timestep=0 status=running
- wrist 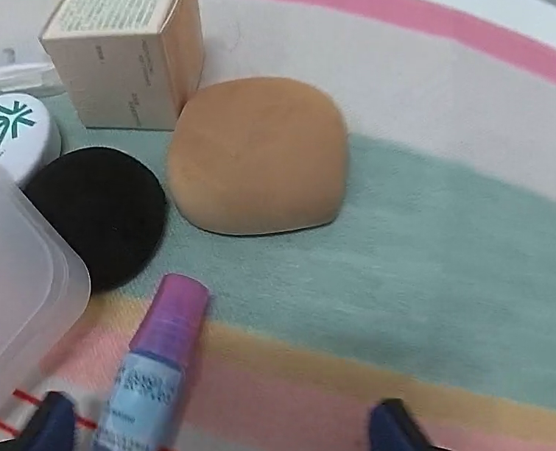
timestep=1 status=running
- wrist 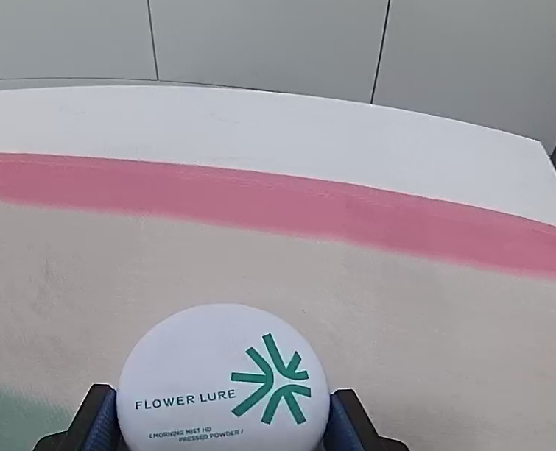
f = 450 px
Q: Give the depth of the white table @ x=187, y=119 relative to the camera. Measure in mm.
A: The depth is 188 mm.
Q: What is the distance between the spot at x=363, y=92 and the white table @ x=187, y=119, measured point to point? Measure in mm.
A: I'd say 779 mm.
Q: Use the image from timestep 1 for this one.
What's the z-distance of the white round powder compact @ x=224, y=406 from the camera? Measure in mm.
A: Looks like 99 mm.
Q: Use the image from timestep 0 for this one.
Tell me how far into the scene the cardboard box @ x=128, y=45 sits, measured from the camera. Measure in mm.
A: It's roughly 129 mm from the lens.
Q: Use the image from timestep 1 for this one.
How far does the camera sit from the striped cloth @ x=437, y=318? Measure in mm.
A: Maybe 129 mm.
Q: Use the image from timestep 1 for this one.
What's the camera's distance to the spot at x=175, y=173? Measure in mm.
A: Depth: 163 mm.
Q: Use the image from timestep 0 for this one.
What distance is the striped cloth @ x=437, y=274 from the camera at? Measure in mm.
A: I'd estimate 146 mm.
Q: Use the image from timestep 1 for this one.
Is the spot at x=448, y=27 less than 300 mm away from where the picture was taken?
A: no
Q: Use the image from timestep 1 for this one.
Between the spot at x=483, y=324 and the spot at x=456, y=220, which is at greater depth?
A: I'd go with the spot at x=456, y=220.
